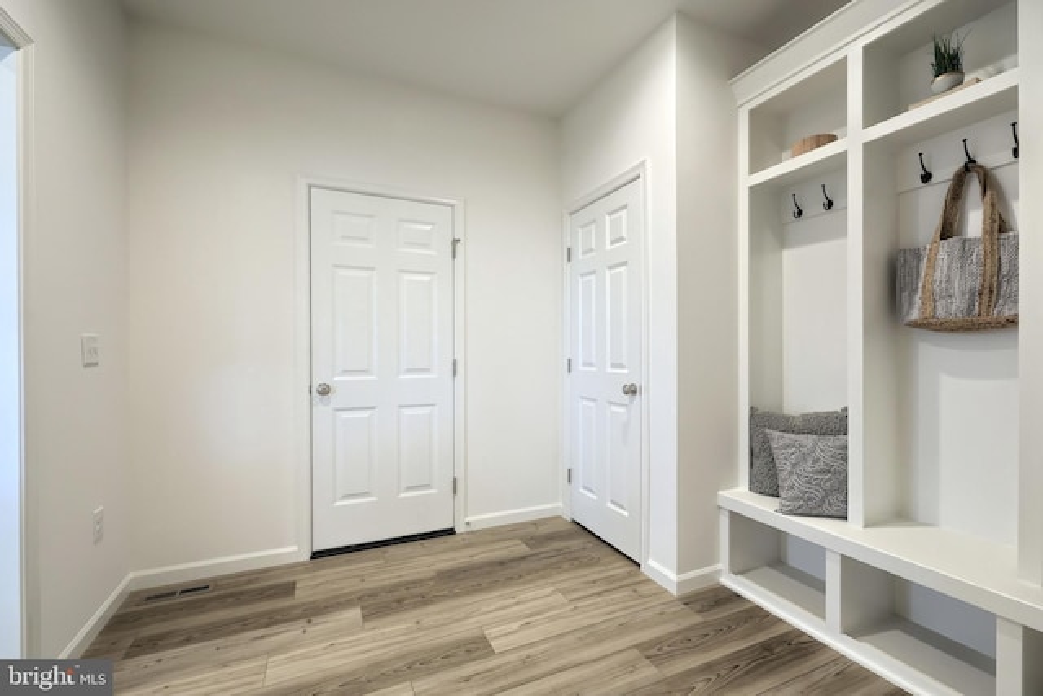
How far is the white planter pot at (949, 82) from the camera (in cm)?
154.7
